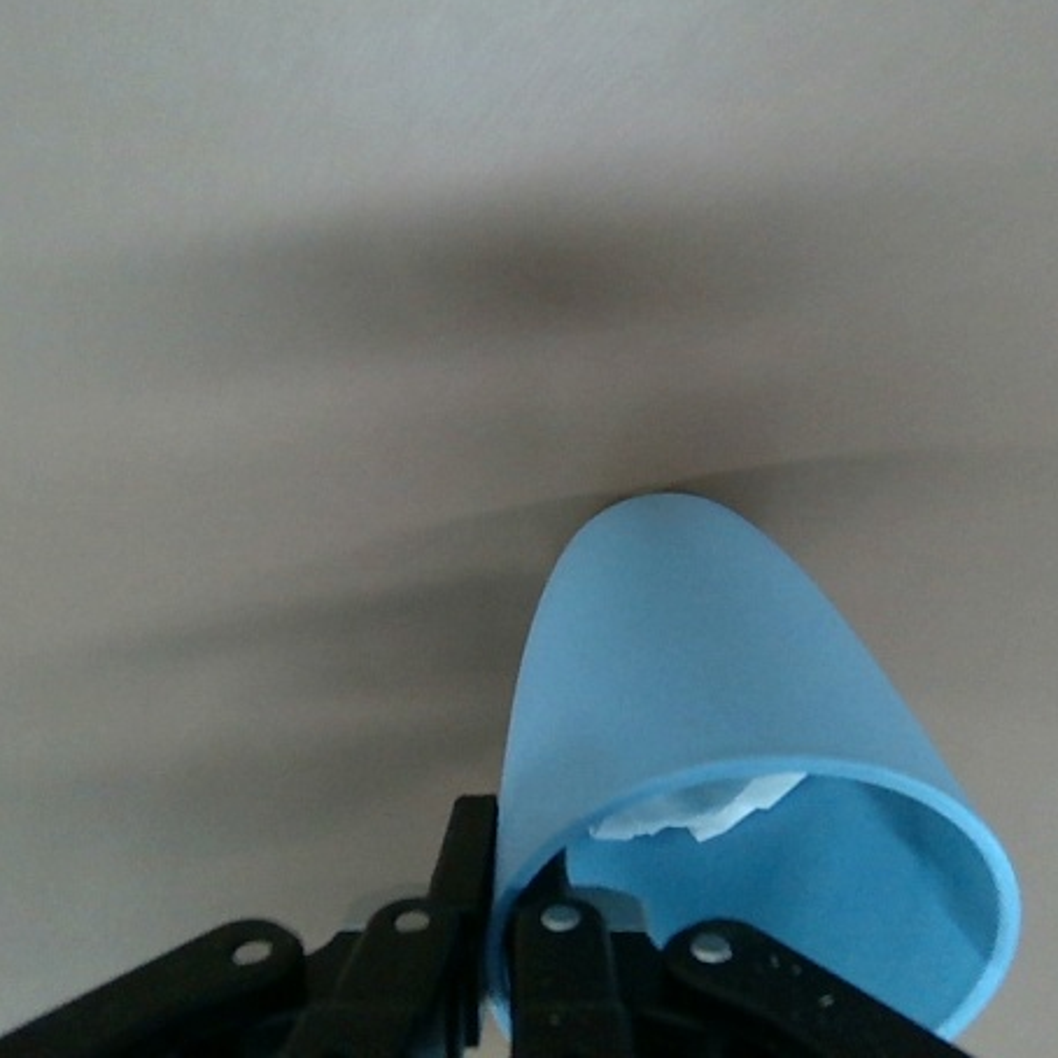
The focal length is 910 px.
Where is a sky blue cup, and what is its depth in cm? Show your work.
Location: (688, 662)
Opposite edges: (507, 757), (947, 769)
Apparent size = sqrt((947 - 507)^2 + (769 - 757)^2) = 440 px
Physical size: about 6.5 cm
Distance from the camera = focal length * physical size / apparent size = 910 * 6.5 / 440 = 13.4 cm
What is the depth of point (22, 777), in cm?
25.0
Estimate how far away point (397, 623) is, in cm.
23.4
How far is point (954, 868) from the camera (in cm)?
14.1
